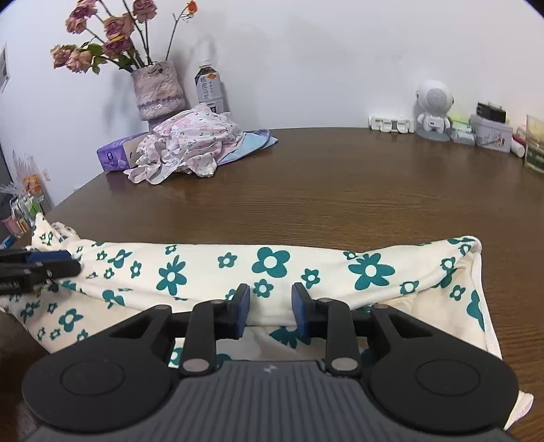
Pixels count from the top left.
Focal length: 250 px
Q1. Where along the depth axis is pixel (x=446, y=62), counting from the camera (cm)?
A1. 38.1 centimetres

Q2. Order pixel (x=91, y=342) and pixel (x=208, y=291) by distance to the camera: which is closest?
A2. pixel (x=91, y=342)

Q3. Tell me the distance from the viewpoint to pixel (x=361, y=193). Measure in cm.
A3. 28.4 centimetres

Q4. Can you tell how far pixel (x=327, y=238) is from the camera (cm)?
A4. 22.5 centimetres

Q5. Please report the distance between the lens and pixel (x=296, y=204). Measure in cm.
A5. 28.2 centimetres

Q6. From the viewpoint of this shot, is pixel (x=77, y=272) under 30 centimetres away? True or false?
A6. true

